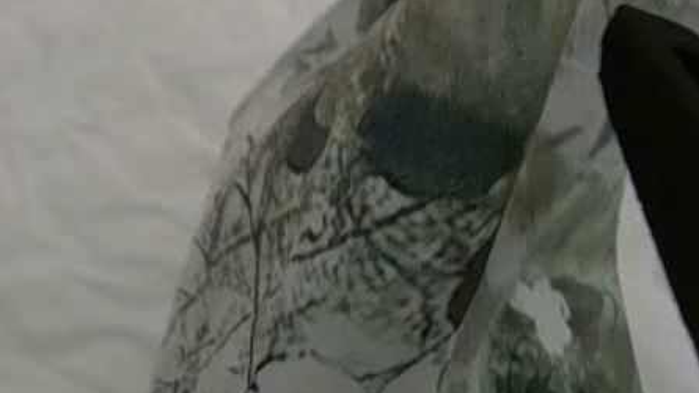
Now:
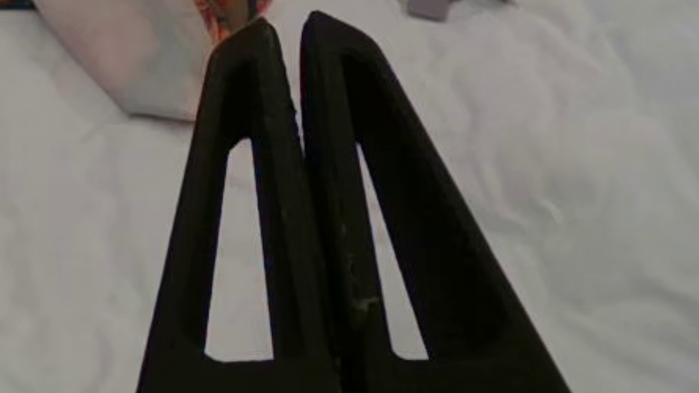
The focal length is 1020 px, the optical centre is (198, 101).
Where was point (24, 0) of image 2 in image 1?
out of view
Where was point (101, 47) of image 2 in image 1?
out of view
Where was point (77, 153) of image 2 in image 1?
out of view
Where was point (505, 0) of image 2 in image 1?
out of view
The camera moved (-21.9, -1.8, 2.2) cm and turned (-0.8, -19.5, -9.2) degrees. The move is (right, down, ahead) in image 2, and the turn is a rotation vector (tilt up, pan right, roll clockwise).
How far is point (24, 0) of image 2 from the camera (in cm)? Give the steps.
Same point in image 1: out of view, so can't triangulate
Depth ≈ 73.8 cm
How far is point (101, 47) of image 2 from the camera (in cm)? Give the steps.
Same point in image 1: out of view, so can't triangulate
Depth ≈ 69.5 cm
